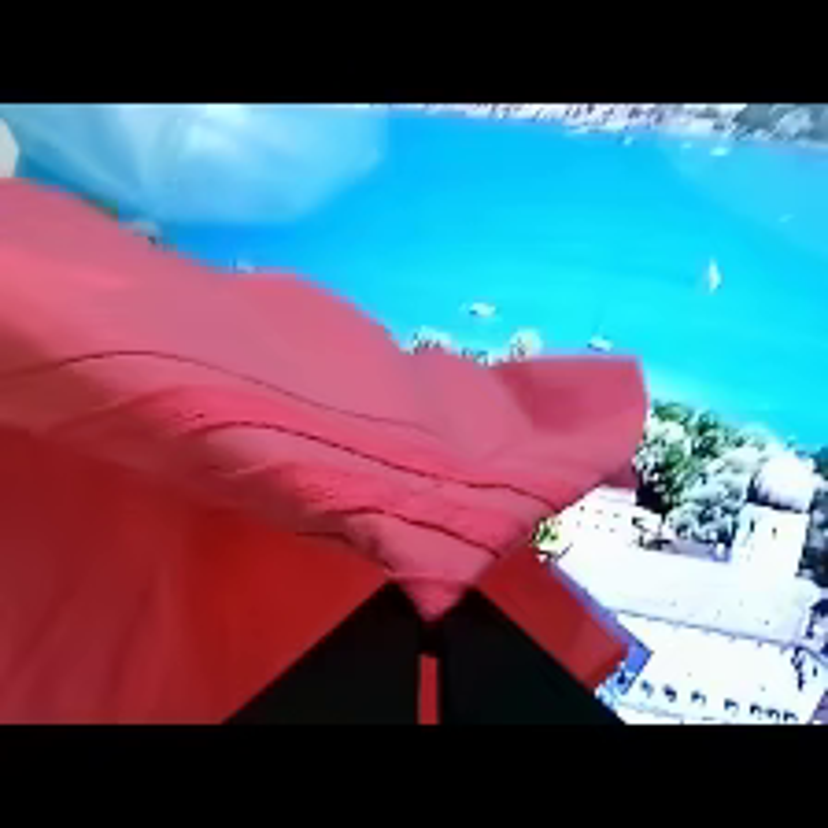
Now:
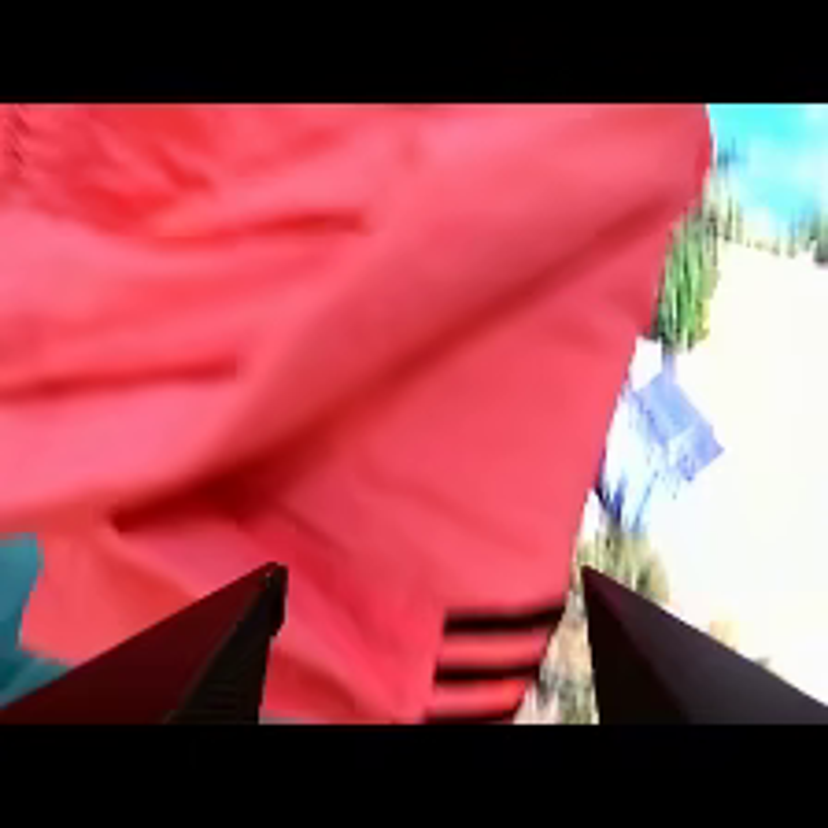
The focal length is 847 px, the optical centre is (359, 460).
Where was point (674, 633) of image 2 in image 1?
on the gripper
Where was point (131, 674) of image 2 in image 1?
on the gripper
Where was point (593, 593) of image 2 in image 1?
on the gripper
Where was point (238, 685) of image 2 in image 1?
on the gripper
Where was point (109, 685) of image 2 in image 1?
on the gripper
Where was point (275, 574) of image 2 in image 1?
on the gripper
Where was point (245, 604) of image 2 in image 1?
on the gripper
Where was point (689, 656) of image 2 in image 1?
on the gripper
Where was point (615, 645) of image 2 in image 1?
on the gripper
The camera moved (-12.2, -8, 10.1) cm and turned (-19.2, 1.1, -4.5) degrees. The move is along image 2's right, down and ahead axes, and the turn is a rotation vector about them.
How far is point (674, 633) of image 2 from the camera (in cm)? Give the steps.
Match in image 1: it moves with the camera, so can't triangulate
Depth by eye ≈ 13.1 cm
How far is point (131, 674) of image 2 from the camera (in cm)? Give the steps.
Match in image 1: it moves with the camera, so can't triangulate
Depth by eye ≈ 11.6 cm
